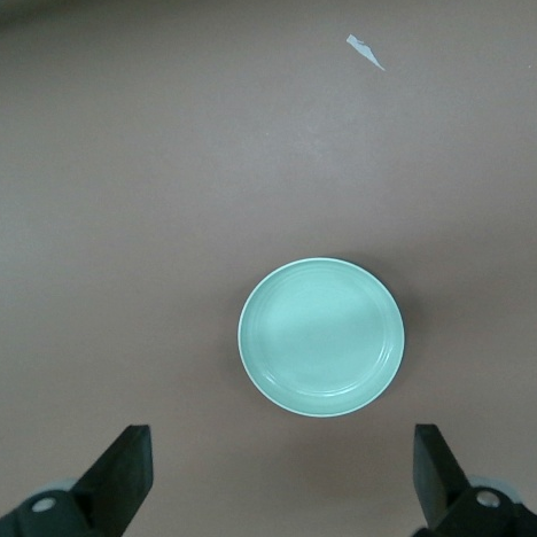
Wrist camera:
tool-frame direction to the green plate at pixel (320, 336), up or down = down
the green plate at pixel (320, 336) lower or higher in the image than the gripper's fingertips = higher
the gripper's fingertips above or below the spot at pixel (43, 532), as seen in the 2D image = above
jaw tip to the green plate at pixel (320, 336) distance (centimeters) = 38.6
